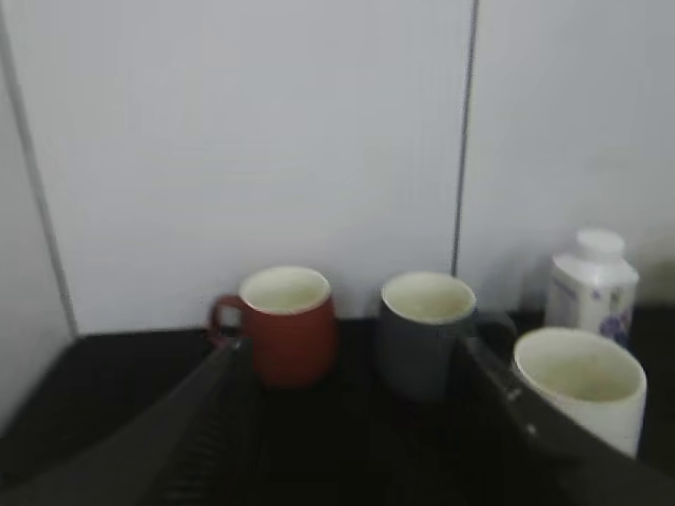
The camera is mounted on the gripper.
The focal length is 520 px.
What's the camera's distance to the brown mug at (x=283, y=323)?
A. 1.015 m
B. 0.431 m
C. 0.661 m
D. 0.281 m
B
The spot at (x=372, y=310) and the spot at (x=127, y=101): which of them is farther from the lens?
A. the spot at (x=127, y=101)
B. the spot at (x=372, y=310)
B
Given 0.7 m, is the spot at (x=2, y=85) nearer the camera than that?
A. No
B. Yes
B
